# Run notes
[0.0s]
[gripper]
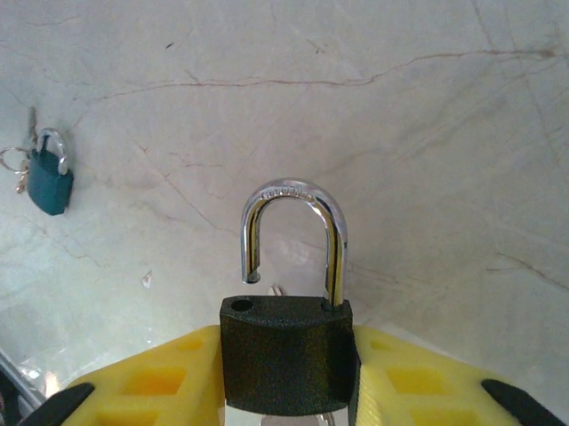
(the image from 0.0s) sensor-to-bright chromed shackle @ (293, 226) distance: 11.2 cm
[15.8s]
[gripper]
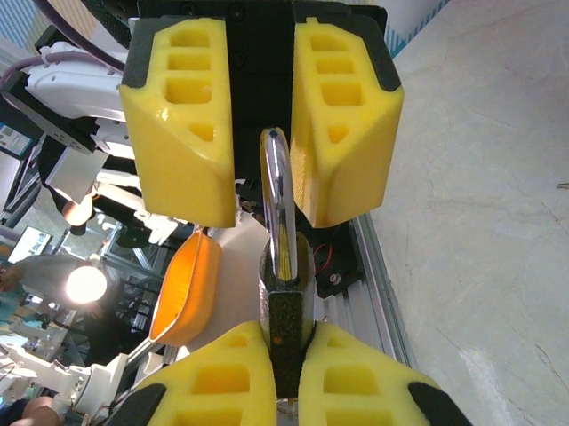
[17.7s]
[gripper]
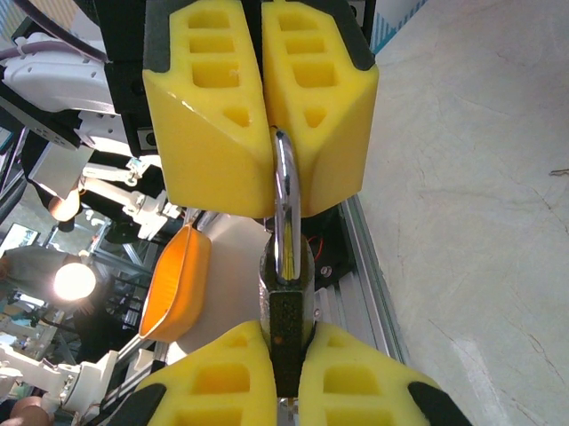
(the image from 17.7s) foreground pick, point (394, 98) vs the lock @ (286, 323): the lock @ (286, 323)
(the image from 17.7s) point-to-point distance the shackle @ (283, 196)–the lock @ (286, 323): 2.9 cm
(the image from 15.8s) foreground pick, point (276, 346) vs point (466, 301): point (276, 346)
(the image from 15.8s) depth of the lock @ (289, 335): 7.6 cm
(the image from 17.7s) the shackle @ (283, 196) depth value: 6.5 cm
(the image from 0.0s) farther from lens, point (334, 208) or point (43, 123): point (43, 123)
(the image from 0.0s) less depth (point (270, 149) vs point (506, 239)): point (506, 239)
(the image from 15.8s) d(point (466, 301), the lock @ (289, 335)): 26.5 cm
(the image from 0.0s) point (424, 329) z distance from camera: 9.8 cm
